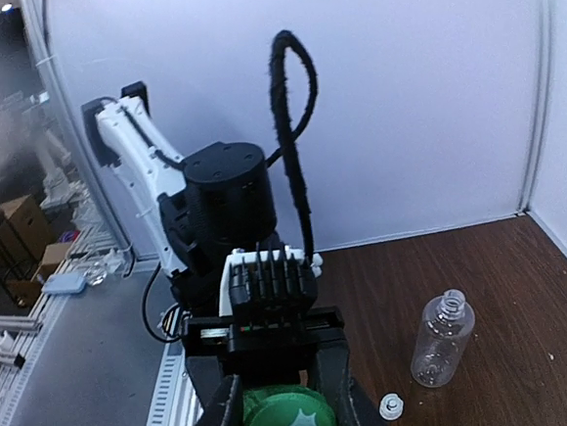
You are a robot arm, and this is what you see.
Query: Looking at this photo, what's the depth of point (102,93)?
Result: Approximately 549 millimeters.
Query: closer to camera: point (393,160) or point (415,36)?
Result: Point (415,36).
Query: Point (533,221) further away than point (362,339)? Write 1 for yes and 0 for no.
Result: 1
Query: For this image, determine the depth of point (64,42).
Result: Approximately 484 millimeters.
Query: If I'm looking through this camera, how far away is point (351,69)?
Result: Approximately 547 millimeters.
